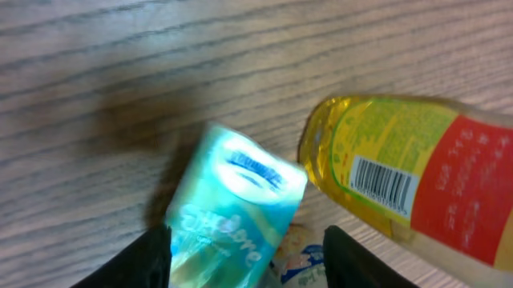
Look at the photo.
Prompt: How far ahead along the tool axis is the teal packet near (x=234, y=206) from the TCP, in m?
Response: 0.023 m.

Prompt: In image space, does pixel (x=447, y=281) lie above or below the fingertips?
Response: Below.

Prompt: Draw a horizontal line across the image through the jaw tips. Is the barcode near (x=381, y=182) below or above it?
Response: Above.

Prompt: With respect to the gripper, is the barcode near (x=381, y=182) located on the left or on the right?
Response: Right.

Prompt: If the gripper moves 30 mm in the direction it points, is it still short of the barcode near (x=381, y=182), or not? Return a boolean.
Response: False

